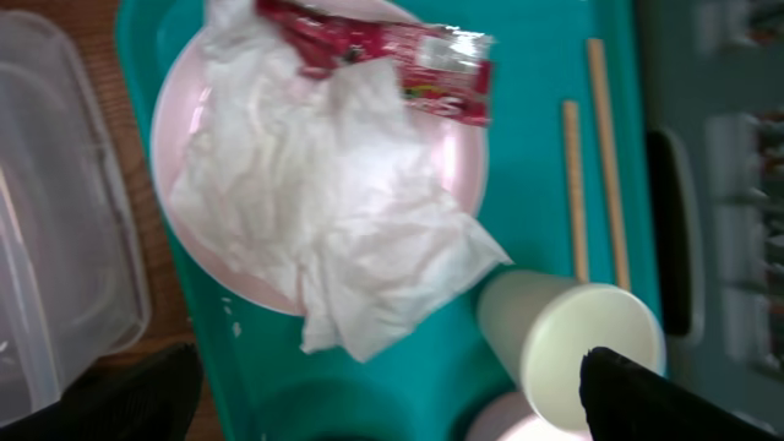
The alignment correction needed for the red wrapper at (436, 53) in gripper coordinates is 24 mm to the right and 60 mm up.
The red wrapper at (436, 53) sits 174 mm from the gripper's fingertips.
